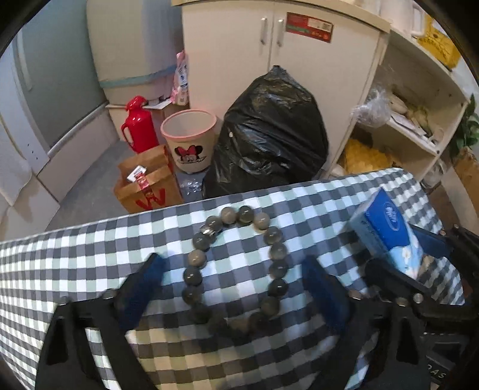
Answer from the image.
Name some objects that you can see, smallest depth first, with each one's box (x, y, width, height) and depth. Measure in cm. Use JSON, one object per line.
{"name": "gray bead bracelet", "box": [182, 206, 106, 132], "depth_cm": 9.1}
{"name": "black garbage bag", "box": [202, 66, 126, 133], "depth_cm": 53.9}
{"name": "brown paper bag", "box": [114, 145, 70, 68], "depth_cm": 54.0}
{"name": "red thermos", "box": [121, 96, 38, 58], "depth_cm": 63.0}
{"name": "yellow bag", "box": [341, 139, 53, 35], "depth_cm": 70.0}
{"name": "pink plastic package", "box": [170, 50, 19, 56], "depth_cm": 70.1}
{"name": "white trash bin", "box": [160, 109, 57, 64], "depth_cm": 77.5}
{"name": "clear plastic bag", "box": [180, 178, 21, 17], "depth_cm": 77.7}

